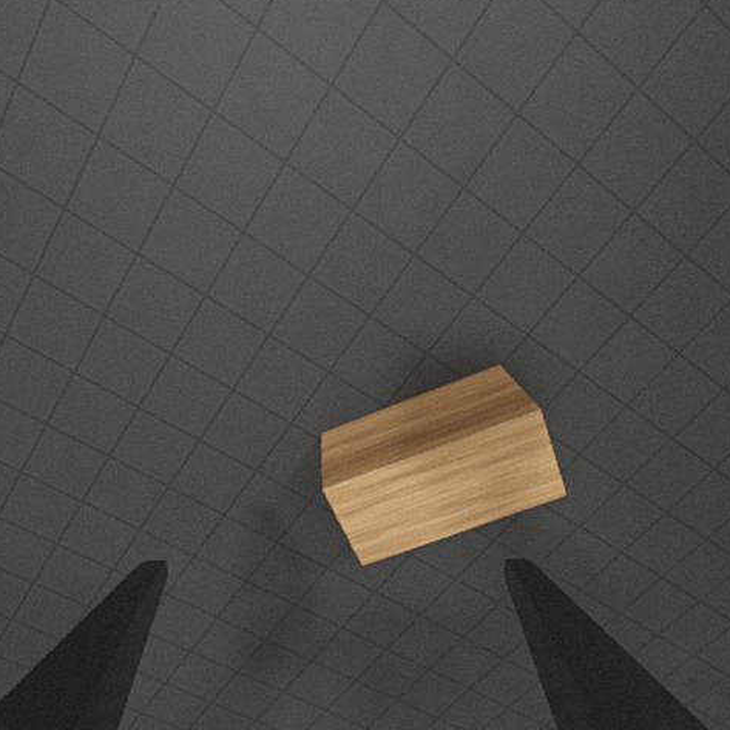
**Question:** Where's the block relative to you, gripper frame, all three ways? (in centimeters) Answer in a sentence.
**Answer:** Head 3.1 cm to the right, 0.2 cm up and 3.7 cm forward.

**Question:** How far must the fingertips go to be at the point at (675,190)? (in centimeters) Tell me briefly.
**Answer:** 15.0 cm in a straight line.

**Question:** The point at (706,152) on the left side of the tool? Return a boolean.
**Answer:** False

**Question:** how far is the point at (59,542) in front of gripper along the direction its pointing
(in centimeters) Tell me briefly.
**Answer:** The point at (59,542): 6.9 cm.

**Question:** Depth to the point at (706,152), please. (in centimeters) Answer in a sentence.
**Answer:** That's 14.6 cm.

